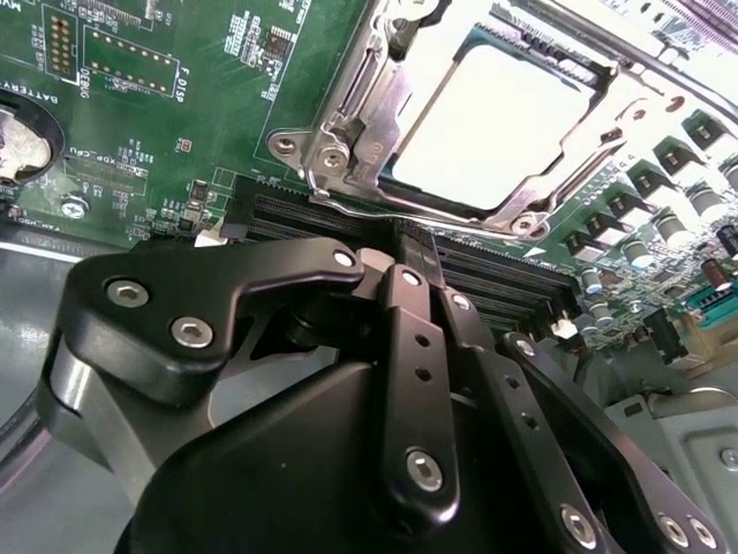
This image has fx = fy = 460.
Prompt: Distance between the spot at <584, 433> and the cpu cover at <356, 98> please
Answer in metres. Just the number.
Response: 0.092

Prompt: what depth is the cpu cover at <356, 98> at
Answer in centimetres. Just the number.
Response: 11.1

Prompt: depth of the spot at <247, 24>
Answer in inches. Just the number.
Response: 4.0

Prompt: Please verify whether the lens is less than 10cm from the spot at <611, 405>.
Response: Nope.

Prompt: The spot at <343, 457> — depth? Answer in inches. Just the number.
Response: 2.7

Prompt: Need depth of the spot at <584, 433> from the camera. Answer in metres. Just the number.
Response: 0.097

